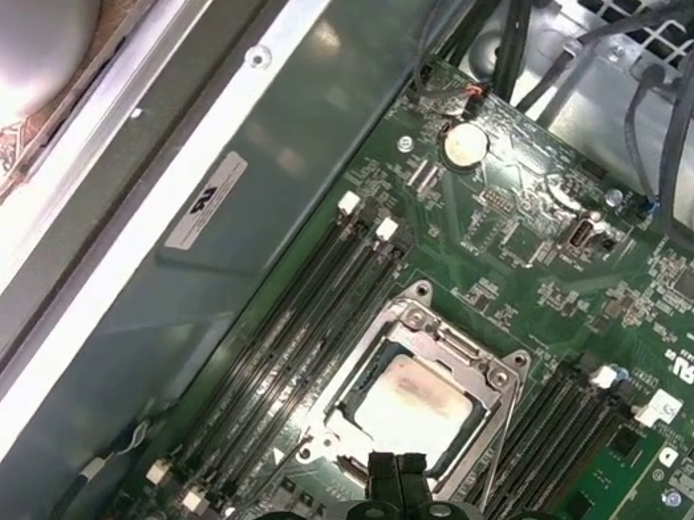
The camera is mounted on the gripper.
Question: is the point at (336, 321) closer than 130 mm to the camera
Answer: No

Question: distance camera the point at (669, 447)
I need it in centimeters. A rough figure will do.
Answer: 23 cm

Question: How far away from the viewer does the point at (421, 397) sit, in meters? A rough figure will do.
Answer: 0.23 m

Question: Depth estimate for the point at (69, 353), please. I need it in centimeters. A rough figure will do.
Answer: 10 cm

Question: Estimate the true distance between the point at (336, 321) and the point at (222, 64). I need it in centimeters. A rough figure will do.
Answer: 16 cm

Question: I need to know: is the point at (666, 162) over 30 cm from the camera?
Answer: No

